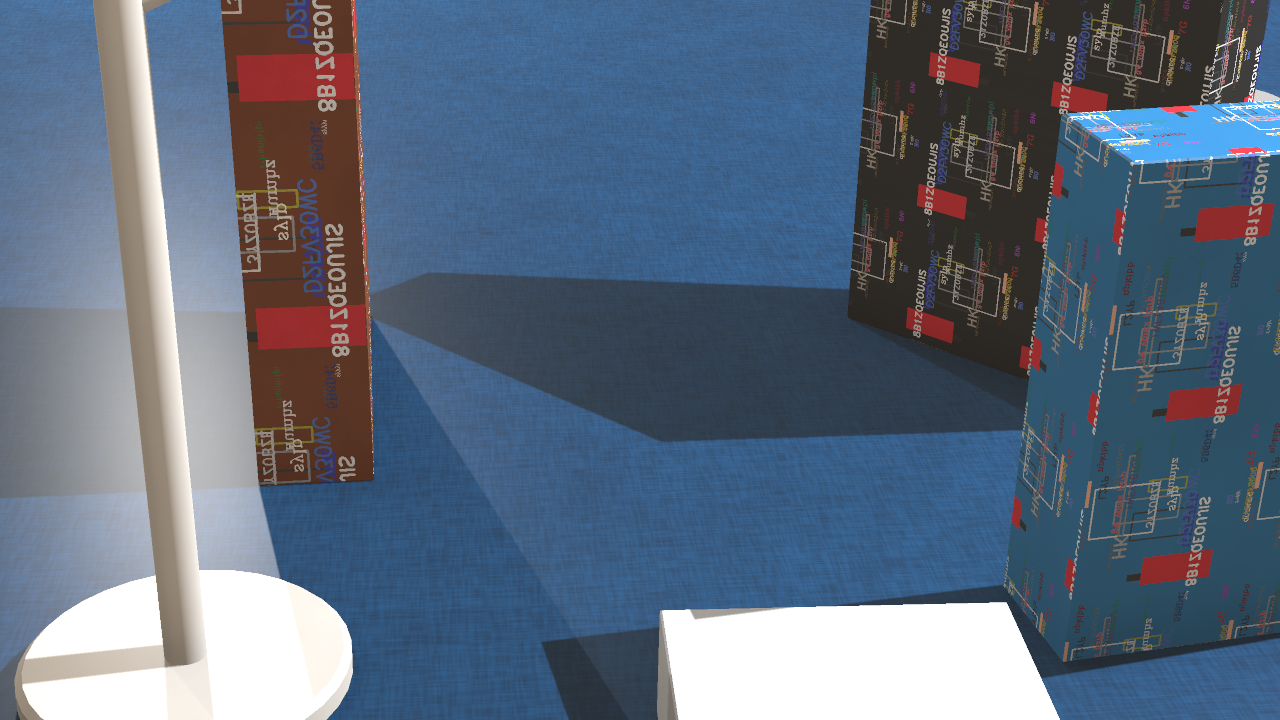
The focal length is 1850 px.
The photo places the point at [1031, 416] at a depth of 30.2 inches.
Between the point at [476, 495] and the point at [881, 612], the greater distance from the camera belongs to the point at [476, 495].
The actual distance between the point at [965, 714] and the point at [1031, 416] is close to 6.5 inches.
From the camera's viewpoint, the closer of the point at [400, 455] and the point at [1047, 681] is the point at [1047, 681].
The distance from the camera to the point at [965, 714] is 25.5 inches.
